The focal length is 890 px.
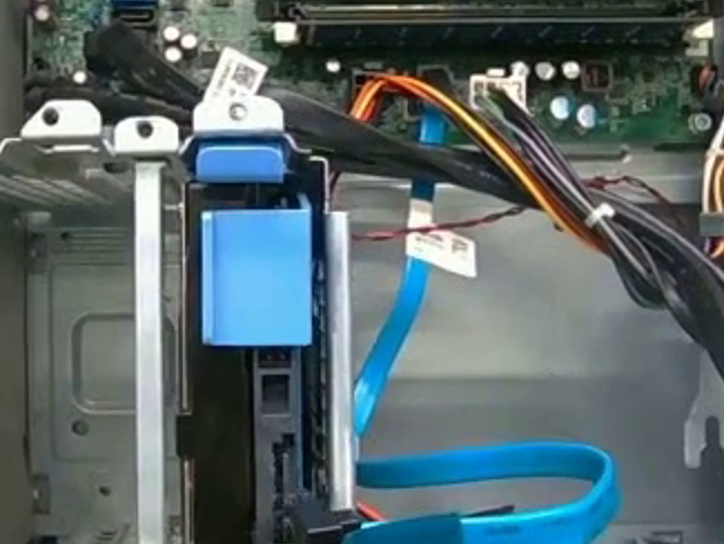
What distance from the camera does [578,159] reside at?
0.325m

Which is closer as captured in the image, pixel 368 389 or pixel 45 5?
pixel 368 389

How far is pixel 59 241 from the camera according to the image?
314 millimetres

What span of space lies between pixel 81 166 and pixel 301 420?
0.077 meters

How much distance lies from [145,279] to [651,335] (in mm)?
230

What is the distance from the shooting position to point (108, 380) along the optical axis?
316 millimetres

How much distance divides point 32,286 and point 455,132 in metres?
0.160

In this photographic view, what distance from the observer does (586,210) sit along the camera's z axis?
262 mm

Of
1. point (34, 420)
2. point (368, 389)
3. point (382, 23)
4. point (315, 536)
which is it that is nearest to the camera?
point (315, 536)

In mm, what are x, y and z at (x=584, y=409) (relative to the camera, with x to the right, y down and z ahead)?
(82, 51, 341)

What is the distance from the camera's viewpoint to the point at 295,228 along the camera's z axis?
0.170 m

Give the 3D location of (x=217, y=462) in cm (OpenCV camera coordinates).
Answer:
(-2.9, 3.8, 17.4)

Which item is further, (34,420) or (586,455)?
(34,420)

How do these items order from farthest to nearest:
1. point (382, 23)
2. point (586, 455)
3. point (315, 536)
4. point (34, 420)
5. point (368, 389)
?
1. point (34, 420)
2. point (382, 23)
3. point (368, 389)
4. point (586, 455)
5. point (315, 536)

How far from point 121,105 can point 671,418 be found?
0.757ft

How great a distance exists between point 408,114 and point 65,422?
6.48 inches

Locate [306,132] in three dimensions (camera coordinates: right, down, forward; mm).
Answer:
(-16, -39, 247)

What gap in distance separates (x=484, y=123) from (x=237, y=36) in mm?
98

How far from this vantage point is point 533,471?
0.200m

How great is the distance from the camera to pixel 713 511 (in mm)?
344

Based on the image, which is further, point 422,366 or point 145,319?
point 422,366

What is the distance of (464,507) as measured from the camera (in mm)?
333

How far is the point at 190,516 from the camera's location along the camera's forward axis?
17.2 centimetres
